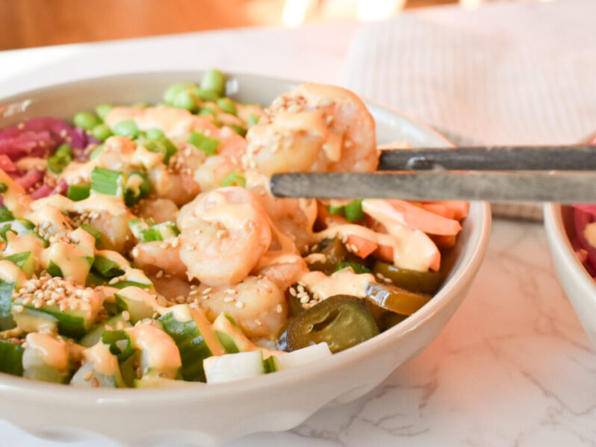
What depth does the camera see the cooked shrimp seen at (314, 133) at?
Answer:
338 mm
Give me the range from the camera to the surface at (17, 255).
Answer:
322 mm
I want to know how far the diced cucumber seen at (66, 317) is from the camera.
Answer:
305 mm
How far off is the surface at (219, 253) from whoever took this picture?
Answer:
331 mm
